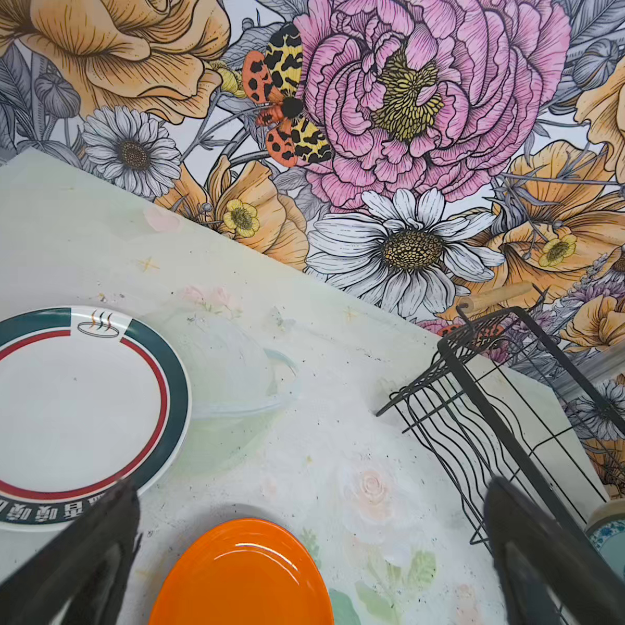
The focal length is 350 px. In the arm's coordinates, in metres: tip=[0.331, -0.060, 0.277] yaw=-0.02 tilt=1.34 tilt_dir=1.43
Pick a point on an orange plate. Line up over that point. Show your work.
Orange plate: at (245, 578)
Spot straight below the gripper: below the picture
Error right in the picture ≈ 0.076 m
Error up in the picture ≈ 0.042 m
Picture right, in the arm's axes = (cos(yaw), sin(yaw)) = (cos(-0.02), sin(-0.02)) = (1.000, -0.020)
Picture up, in the arm's axes = (-sin(yaw), cos(yaw)) = (0.020, 1.000)
Move = error right * picture right + error up * picture up = 0.076 * (1.000, -0.020) + 0.042 * (0.020, 1.000) = (0.077, 0.040) m
Target = tip + move = (0.331, -0.060) + (0.077, 0.040) = (0.408, -0.020) m
Length of the move = sqrt(0.077^2 + 0.040^2) = 0.087 m
Lined up before the move (within 0.02 m)? 0.087 >= 0.02, so no
